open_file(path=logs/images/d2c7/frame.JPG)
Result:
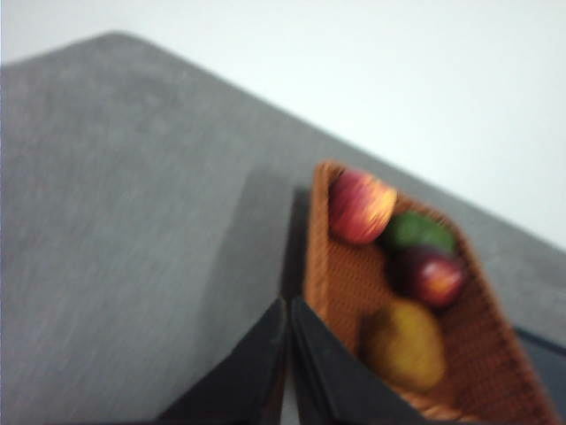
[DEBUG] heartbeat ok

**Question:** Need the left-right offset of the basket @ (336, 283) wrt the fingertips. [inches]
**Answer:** right: 1.7

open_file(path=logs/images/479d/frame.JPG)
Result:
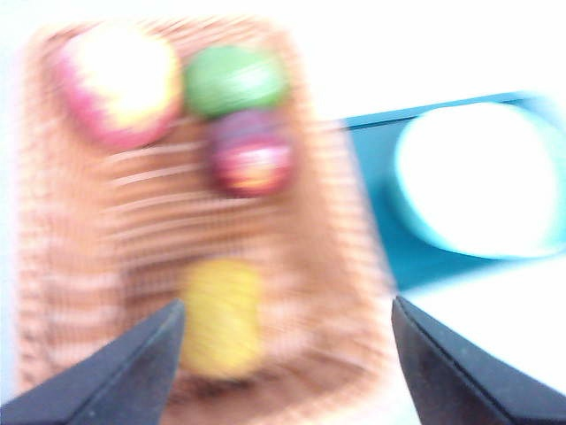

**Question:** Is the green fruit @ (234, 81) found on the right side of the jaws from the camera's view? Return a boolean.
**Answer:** false

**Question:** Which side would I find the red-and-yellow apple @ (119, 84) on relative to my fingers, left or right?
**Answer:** left

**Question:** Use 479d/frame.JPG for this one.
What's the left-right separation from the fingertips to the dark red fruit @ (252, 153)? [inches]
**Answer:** left: 1.0

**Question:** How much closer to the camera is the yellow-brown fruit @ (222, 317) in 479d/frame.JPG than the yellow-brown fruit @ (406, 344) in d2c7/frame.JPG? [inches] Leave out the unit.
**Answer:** 2.3

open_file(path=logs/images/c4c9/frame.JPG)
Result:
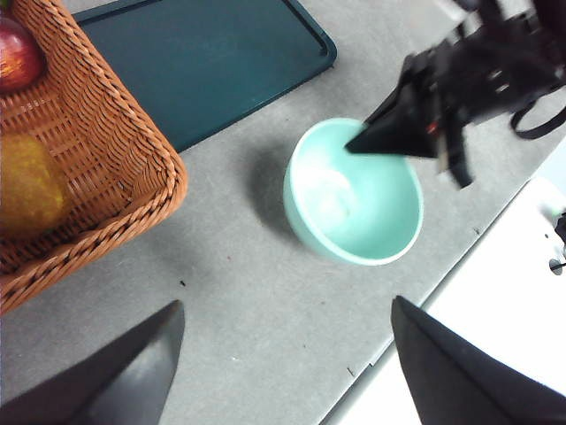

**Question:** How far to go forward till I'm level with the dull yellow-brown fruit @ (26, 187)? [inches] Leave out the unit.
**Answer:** 5.8

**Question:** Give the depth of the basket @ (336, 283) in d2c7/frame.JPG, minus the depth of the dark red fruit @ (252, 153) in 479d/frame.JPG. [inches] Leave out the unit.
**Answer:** 4.5

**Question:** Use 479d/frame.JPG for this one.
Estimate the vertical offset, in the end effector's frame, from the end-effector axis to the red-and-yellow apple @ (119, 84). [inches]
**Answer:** up: 2.3

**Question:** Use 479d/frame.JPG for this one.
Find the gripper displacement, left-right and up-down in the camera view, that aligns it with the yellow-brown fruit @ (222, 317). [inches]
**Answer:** left: 1.5 and down: 2.5

